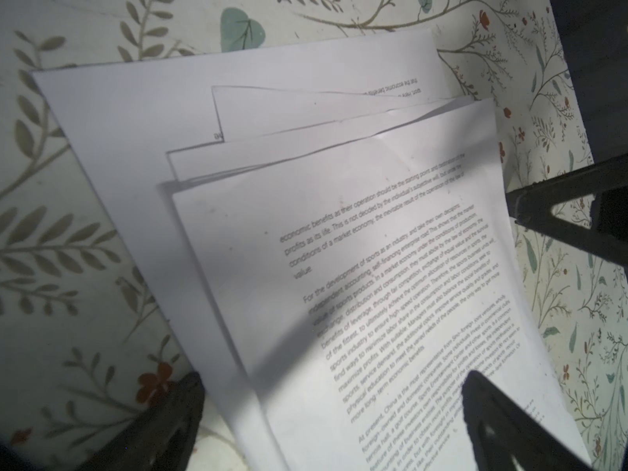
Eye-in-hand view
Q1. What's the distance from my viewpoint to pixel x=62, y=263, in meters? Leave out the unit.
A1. 0.088

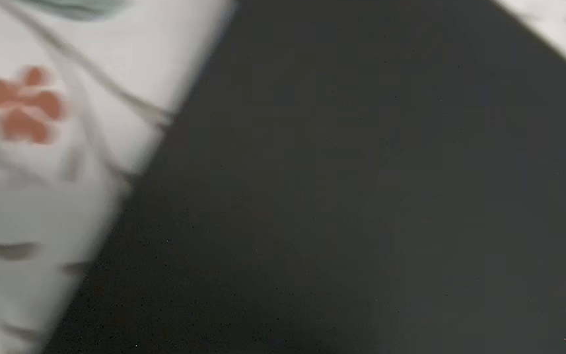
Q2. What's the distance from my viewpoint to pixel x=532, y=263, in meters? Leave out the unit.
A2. 0.122

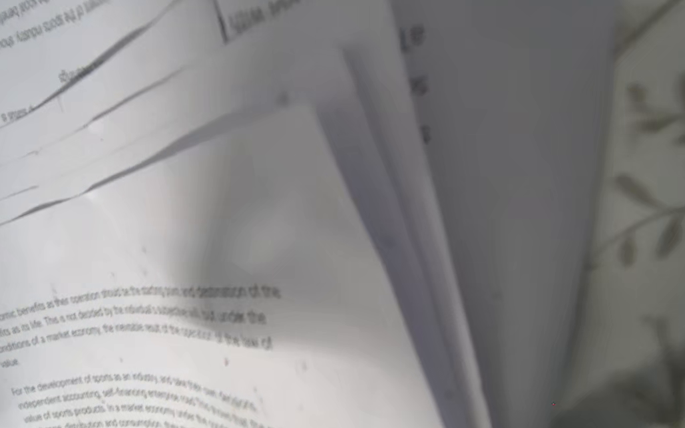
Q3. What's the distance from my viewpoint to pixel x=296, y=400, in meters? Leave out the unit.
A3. 0.111

